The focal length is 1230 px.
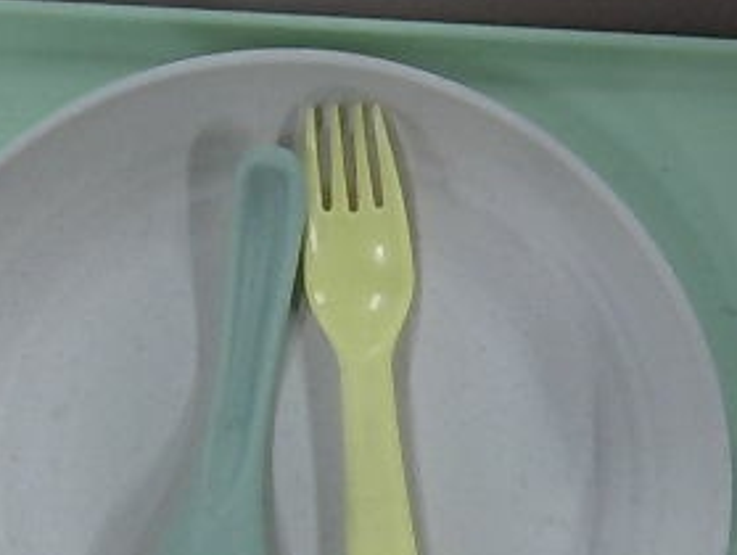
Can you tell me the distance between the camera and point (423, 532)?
0.30m

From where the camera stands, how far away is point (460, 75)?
299 mm

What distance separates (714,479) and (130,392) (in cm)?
13.9

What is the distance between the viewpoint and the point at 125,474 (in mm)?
296

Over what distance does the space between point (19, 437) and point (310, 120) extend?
0.10 meters

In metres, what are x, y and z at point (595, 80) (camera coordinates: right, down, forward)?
(0.055, -0.047, 0.299)

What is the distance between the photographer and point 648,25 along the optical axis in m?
0.30

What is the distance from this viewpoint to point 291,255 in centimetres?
28.8

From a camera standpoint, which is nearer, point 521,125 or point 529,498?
point 521,125

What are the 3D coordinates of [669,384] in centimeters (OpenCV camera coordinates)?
(7.2, 2.5, 29.0)

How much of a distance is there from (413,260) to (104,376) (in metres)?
0.08

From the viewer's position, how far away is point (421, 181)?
0.29 m

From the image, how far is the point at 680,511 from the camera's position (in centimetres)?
28.8

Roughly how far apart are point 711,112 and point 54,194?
0.514 feet

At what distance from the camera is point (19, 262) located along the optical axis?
0.29 m

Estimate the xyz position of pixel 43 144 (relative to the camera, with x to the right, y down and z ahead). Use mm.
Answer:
(-71, -29, 274)

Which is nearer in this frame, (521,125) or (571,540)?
(521,125)

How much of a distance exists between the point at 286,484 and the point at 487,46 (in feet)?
0.38

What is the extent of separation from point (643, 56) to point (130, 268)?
13.1 centimetres

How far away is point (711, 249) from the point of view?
29.9 cm

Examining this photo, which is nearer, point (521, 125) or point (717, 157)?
point (521, 125)
